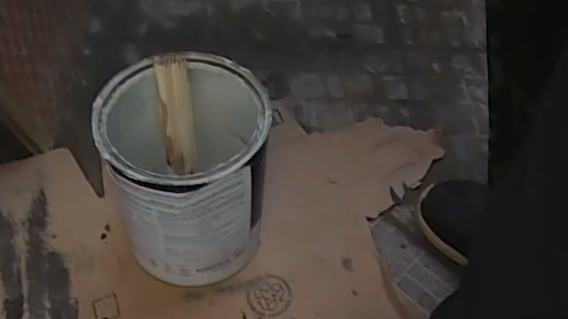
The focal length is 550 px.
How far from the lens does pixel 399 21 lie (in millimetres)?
991

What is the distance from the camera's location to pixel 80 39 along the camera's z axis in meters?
0.858

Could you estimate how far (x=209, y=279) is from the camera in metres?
0.630

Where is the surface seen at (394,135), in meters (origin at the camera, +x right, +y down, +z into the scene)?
(0.160, -0.035, 0.801)

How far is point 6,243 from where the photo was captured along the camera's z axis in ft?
2.138

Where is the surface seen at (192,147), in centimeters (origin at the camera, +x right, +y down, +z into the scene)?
(-9.9, -1.3, 59.9)

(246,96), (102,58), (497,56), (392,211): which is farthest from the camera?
(102,58)

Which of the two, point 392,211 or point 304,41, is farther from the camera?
point 304,41

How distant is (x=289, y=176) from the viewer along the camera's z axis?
0.735 meters

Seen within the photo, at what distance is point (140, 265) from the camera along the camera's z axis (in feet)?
2.113

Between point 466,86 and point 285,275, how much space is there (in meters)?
0.473

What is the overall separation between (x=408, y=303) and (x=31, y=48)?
0.577m

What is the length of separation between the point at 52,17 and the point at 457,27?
0.692 meters

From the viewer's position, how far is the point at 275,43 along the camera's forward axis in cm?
94.1

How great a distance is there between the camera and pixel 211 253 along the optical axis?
1.919 feet

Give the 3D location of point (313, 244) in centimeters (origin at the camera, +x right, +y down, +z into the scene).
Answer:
(3.6, 10.4, 67.8)

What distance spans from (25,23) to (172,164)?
31.0 cm

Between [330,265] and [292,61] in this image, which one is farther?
[292,61]

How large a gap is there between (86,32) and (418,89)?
0.534m

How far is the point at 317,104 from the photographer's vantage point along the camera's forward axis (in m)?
0.841

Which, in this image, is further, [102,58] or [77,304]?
[102,58]

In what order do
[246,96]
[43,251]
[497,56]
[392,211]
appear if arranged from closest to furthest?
[497,56] < [246,96] < [43,251] < [392,211]

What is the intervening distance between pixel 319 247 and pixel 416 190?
0.161 meters
